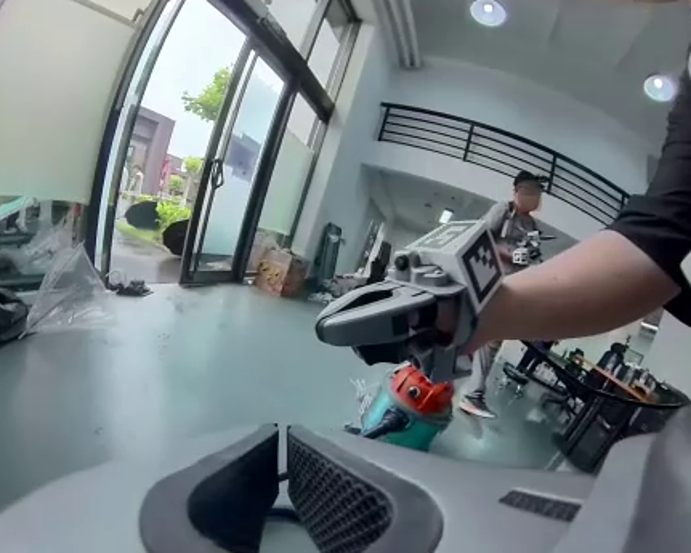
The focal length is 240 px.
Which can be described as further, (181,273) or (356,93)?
(356,93)

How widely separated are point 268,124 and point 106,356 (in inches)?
104.14

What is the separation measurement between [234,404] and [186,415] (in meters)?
0.219

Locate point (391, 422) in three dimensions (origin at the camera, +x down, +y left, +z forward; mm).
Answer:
(499, -182, 765)

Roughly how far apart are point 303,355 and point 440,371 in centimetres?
144.1

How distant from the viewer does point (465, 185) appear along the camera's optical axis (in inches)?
156.03

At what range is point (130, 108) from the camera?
1021mm

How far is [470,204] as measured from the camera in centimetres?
460.1

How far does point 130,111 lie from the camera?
1031 millimetres

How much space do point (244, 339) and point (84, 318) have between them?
40.01 inches

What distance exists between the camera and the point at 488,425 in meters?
1.574

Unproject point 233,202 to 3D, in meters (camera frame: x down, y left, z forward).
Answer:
(-0.789, 1.111, 2.269)

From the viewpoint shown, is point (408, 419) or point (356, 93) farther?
point (356, 93)

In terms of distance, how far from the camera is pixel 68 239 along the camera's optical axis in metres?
0.933

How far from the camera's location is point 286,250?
2981 mm

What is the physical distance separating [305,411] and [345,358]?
0.765 metres

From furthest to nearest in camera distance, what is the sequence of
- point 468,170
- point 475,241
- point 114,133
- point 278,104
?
point 468,170 → point 278,104 → point 114,133 → point 475,241

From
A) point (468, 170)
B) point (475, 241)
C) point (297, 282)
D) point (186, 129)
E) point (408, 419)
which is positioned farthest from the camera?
point (468, 170)

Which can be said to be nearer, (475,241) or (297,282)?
(475,241)

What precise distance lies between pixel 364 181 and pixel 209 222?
3478 mm

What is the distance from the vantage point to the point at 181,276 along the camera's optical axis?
1908 mm

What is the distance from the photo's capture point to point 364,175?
4.652 metres

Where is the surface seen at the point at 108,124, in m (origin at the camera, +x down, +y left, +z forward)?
(-1.017, 1.349, 0.920)
